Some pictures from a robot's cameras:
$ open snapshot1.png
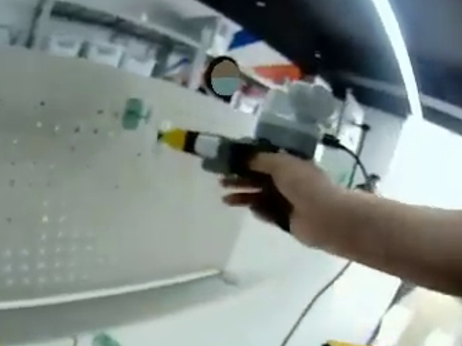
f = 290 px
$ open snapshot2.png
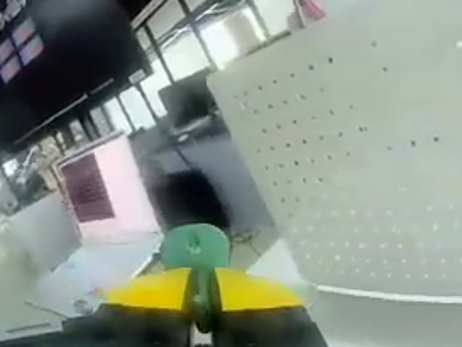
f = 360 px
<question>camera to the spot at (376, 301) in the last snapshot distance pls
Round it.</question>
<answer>45 cm</answer>
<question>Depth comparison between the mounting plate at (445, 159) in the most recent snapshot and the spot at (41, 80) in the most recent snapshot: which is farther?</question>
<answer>The spot at (41, 80) in the most recent snapshot</answer>
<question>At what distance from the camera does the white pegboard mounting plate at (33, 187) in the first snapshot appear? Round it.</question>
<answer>31 cm</answer>
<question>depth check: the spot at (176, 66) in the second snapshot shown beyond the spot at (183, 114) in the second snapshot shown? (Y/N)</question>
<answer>Y</answer>
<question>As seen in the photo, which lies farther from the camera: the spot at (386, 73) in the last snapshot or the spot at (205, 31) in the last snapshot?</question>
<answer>The spot at (205, 31) in the last snapshot</answer>
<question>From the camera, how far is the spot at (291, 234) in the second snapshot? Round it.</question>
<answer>52 cm</answer>
